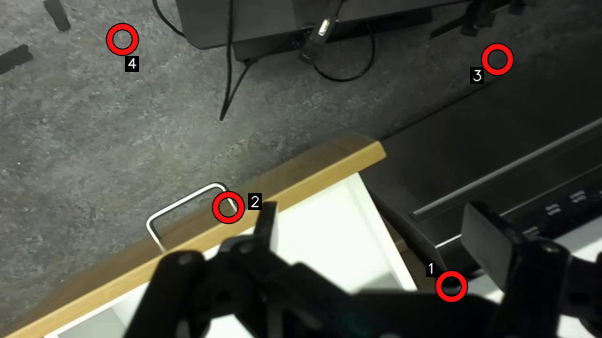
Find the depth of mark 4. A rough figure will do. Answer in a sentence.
Its depth is about 1072 mm.
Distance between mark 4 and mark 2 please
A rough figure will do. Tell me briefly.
Roughly 939 mm.
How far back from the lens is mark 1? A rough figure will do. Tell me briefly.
Close to 390 mm.
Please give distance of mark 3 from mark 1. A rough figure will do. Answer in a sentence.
I get 1017 mm.
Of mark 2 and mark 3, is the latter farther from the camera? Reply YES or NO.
YES
